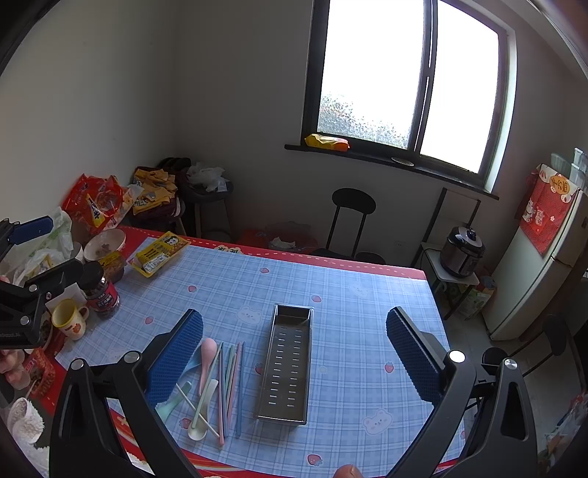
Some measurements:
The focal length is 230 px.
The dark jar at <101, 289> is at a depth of 42.2cm.
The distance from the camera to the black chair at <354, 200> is 118.6cm.
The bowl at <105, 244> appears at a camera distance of 67.1cm.
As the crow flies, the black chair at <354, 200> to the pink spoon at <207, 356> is 104.2cm.
